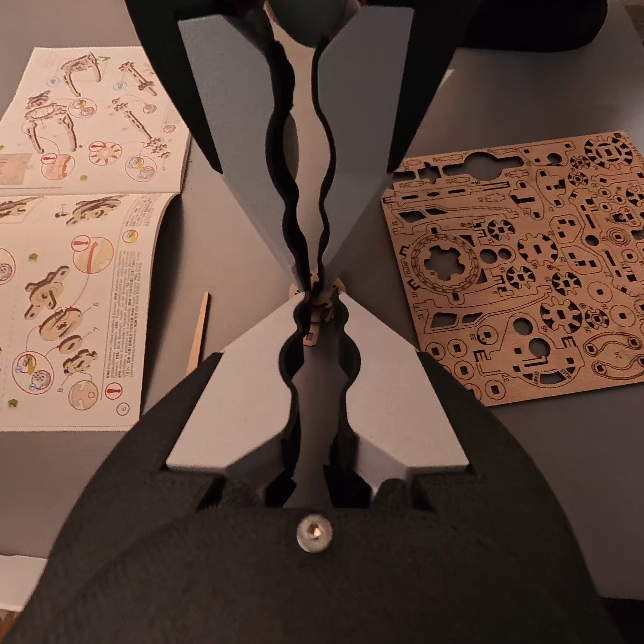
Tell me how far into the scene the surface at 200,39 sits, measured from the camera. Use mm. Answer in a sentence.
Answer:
I'd say 87 mm.
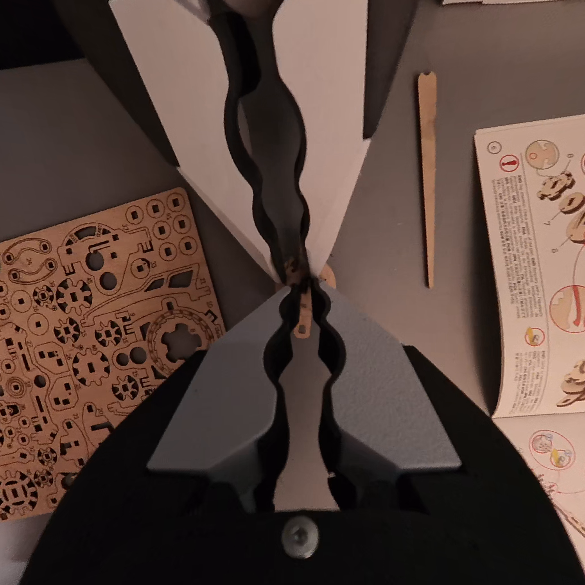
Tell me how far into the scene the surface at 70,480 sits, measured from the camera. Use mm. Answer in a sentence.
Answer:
I'd say 193 mm.
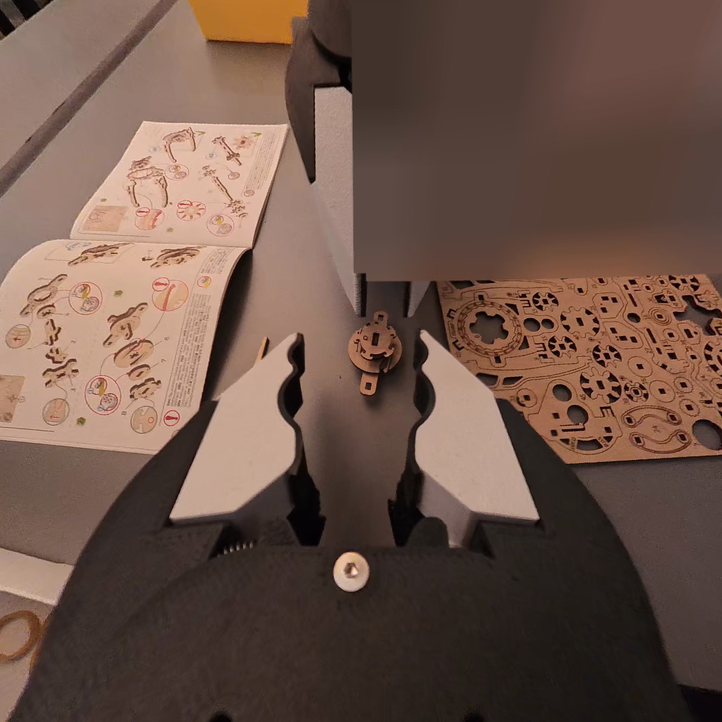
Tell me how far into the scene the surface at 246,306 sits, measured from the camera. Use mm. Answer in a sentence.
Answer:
I'd say 205 mm.
